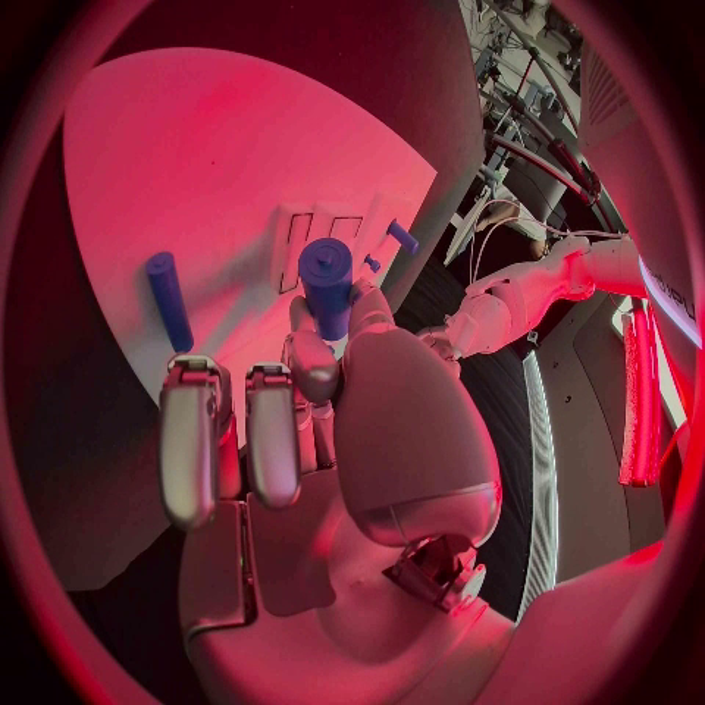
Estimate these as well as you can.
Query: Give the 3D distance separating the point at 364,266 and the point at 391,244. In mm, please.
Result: around 71mm
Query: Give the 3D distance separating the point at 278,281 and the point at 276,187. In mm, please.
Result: around 59mm
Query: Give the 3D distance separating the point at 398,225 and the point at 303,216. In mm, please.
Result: around 158mm
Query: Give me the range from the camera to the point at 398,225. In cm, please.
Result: around 22.7cm
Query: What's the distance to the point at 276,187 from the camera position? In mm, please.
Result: around 98mm
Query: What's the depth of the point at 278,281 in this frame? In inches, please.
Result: around 5.7in
